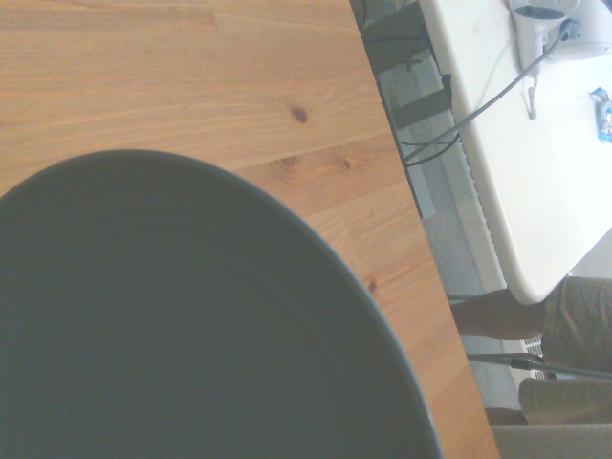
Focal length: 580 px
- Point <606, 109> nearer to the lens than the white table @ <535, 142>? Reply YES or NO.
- NO
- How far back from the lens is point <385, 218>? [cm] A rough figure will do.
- Around 51 cm
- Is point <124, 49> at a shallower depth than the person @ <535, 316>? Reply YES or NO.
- YES
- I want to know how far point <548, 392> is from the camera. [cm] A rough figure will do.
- Around 112 cm
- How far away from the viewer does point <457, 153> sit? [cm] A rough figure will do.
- Around 206 cm
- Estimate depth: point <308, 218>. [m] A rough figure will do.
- Around 0.44 m
